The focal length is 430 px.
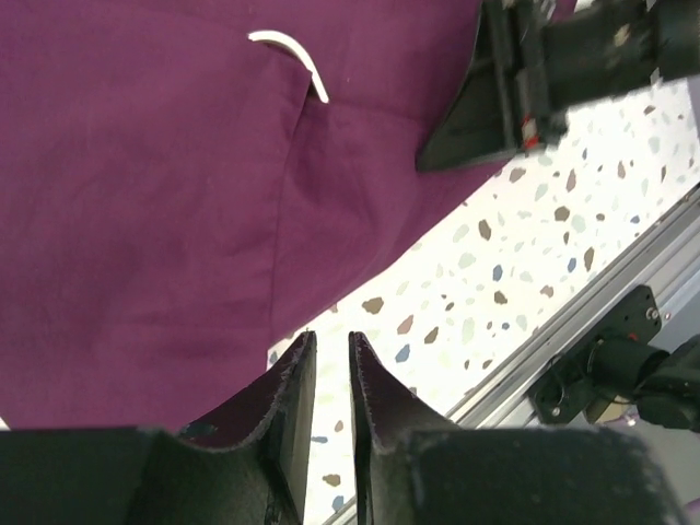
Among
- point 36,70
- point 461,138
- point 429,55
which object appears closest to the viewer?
point 36,70

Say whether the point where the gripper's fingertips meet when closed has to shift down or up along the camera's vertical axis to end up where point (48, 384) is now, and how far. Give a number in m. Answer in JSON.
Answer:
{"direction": "down", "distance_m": 0.040}

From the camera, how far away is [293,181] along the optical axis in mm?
292

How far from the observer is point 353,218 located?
0.965 ft

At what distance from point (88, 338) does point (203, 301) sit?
0.065 meters

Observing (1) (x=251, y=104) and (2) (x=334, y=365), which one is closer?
(1) (x=251, y=104)

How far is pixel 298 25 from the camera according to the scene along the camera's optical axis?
29.6 cm

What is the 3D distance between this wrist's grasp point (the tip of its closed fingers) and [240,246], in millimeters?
151

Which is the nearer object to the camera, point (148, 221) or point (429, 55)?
point (148, 221)

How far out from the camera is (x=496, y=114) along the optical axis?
28.8cm

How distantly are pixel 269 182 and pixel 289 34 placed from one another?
106mm

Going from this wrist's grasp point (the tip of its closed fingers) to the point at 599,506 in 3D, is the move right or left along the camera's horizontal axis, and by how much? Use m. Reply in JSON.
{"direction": "right", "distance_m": 0.025}

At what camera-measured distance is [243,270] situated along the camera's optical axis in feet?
0.907

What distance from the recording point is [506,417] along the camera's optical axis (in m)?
0.448

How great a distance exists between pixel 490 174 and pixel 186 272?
0.865 ft

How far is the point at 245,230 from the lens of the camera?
11.00 inches

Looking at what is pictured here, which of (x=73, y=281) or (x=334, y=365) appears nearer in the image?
(x=73, y=281)

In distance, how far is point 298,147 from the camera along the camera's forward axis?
0.938 ft

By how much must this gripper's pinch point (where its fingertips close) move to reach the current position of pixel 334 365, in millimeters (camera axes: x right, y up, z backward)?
(-11, -59, -208)

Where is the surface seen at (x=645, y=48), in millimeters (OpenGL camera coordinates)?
(163, 123, -238)

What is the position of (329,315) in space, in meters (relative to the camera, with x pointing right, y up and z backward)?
(-0.022, -0.040, -0.347)

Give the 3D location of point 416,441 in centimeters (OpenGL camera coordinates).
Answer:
(0.5, -1.5, -3.7)

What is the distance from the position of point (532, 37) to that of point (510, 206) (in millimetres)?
175

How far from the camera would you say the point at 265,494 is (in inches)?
2.47

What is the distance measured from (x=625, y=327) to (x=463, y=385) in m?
0.222

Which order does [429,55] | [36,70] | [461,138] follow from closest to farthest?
1. [36,70]
2. [461,138]
3. [429,55]

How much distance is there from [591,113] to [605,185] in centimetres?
7.8
